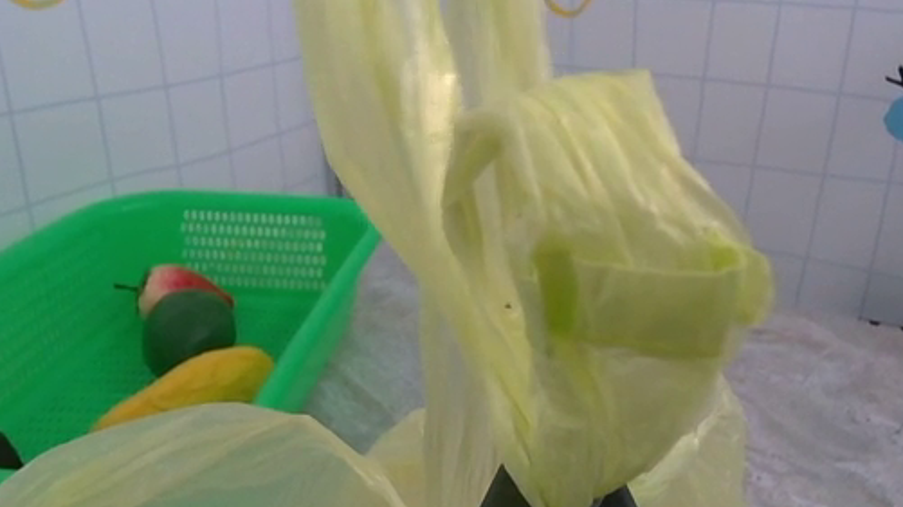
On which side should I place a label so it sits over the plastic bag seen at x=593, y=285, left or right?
Right
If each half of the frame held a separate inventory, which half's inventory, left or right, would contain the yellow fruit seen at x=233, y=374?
Left
